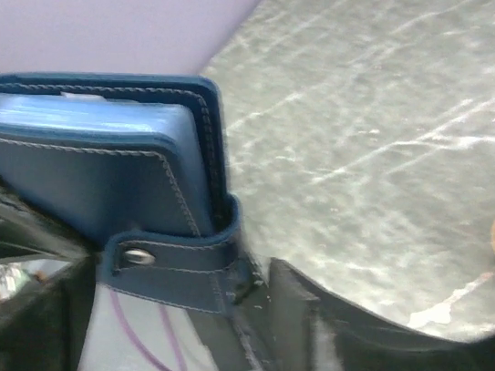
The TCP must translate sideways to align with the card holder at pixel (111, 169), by 1.6cm to the left.
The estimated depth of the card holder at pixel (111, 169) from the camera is 10.0cm.
